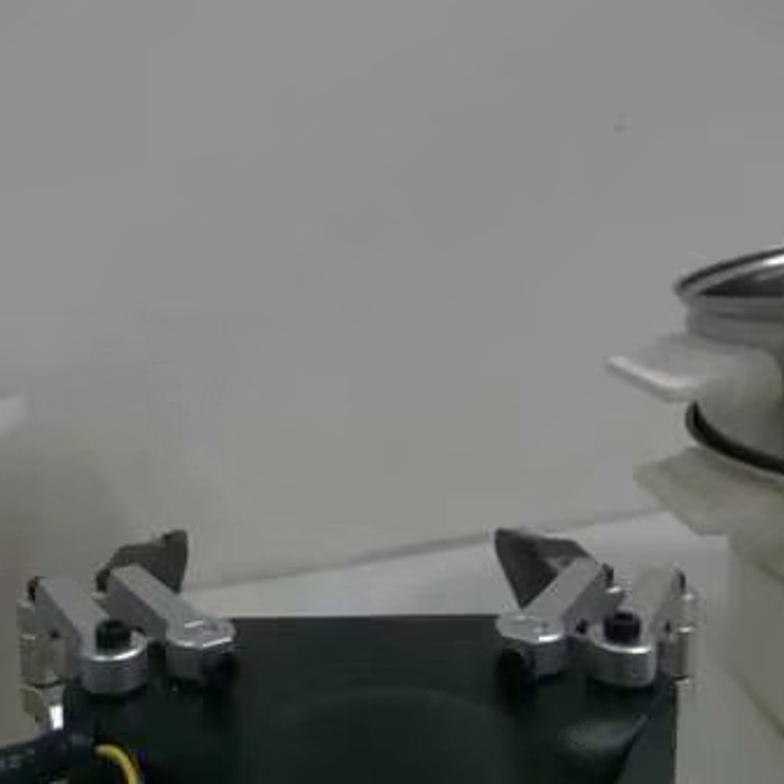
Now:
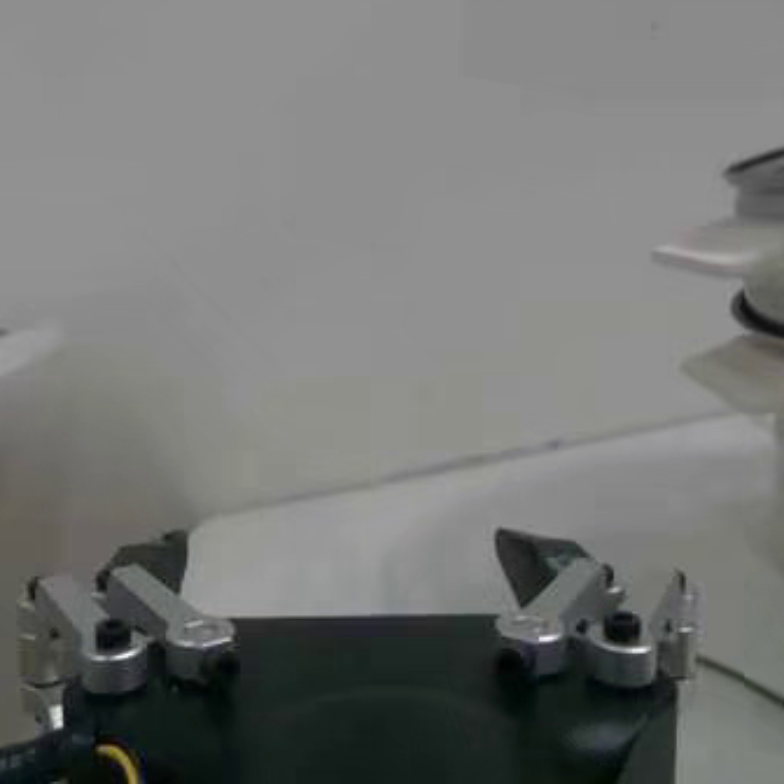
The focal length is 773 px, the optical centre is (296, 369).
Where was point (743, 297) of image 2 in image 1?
[696, 409]
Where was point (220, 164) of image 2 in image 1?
[194, 242]
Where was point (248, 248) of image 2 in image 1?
[219, 325]
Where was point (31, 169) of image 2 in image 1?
[7, 239]
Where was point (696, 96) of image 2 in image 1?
[659, 195]
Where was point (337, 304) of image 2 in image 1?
[306, 384]
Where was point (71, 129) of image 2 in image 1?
[48, 202]
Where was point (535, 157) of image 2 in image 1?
[503, 247]
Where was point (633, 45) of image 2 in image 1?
[598, 144]
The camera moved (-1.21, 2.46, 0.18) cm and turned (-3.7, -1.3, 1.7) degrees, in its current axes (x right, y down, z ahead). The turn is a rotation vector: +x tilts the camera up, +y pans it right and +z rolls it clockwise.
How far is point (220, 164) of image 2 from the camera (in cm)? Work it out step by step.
Match in image 1: (194, 242)
Lens distortion: small
Corrected for the turn = (194, 242) rotated by (3.7, 1.3, -1.7) degrees = (206, 193)
Parallax in y = 193 - 164 = 29 px
Pixels from centre = 193 - 369 = -176 px
Depth = (focal length × move down - pixels from centre × move ahead) / parallax = (773 × 2.46 - (-176) × 0.18) / 29 = (1901.58 - (-31.68)) / 29 = 1933.26 / 29 = 66.7 cm
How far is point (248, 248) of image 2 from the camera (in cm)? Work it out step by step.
Match in image 1: (219, 325)
Lens distortion: small
Corrected for the turn = (219, 325) rotated by (3.7, 1.3, -1.7) degrees = (234, 277)
Parallax in y = 277 - 248 = 29 px
Pixels from centre = 277 - 369 = -92 px
Depth = (focal length × move down - pixels from centre × move ahead) / parallax = (773 × 2.46 - (-92) × 0.18) / 29 = (1901.58 - (-16.56)) / 29 = 1918.14 / 29 = 66.1 cm
